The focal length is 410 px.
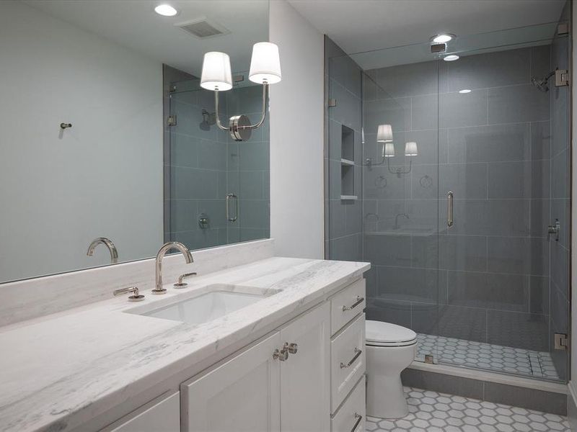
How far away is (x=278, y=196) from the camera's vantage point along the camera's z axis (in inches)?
90.6

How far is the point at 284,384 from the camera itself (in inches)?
45.6

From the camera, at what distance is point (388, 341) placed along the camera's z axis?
2279mm

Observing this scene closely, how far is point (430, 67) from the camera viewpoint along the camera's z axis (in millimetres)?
2776

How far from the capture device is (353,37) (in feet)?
9.57

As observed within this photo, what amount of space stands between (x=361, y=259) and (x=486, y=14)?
5.92ft

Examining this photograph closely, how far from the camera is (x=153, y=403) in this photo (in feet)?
2.40

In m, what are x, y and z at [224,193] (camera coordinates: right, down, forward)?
(-0.29, -0.10, 1.86)

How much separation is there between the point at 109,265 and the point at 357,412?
123cm

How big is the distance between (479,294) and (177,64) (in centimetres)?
240

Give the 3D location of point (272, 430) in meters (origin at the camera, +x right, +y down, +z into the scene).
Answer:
(-0.04, 0.57, 1.09)

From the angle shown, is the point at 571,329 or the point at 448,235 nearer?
the point at 571,329

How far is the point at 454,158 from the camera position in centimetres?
280

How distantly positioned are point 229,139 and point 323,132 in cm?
112

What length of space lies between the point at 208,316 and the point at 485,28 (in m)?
2.64

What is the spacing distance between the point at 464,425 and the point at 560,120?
1.79m

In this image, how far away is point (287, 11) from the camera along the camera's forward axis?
7.86ft

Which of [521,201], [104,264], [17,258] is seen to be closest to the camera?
[17,258]

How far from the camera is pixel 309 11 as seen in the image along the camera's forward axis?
2496 mm

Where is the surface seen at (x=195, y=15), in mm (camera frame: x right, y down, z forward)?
(-380, -819, 1689)

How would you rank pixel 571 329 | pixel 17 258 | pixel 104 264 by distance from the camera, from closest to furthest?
pixel 17 258
pixel 104 264
pixel 571 329

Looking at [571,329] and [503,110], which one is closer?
[571,329]

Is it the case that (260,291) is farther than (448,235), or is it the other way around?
(448,235)
